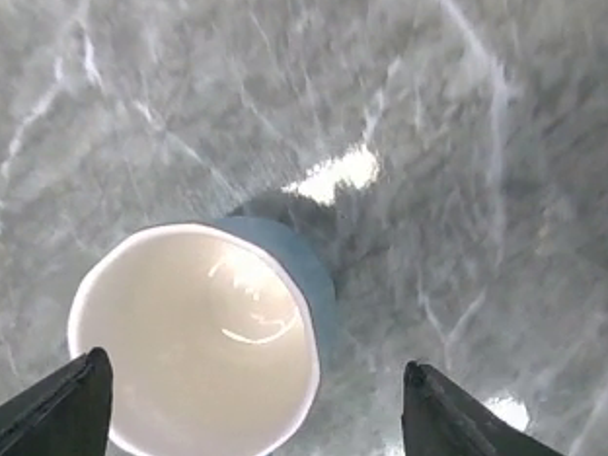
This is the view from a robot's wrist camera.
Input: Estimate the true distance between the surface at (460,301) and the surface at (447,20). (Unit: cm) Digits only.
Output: 12.0
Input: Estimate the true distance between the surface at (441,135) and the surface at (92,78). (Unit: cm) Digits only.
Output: 16.0
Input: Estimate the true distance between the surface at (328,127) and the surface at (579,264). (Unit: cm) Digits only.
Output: 12.4
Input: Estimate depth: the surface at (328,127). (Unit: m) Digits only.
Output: 0.340
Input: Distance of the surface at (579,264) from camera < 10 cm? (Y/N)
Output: N
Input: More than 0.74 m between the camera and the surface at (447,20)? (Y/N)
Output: N
